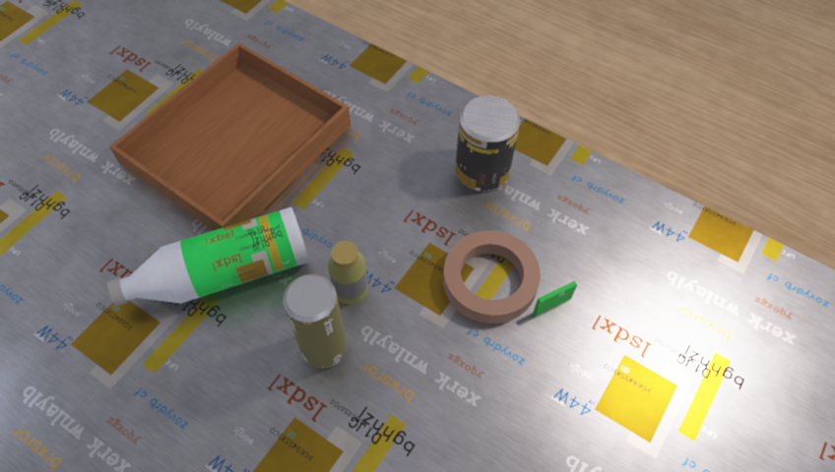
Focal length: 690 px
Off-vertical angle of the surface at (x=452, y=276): 90 deg
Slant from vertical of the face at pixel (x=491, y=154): 0 deg
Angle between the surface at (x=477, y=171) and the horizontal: 90 deg
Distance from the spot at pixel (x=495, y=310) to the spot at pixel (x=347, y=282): 17.4 centimeters
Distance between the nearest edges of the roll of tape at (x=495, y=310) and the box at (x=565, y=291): 0.7 centimeters
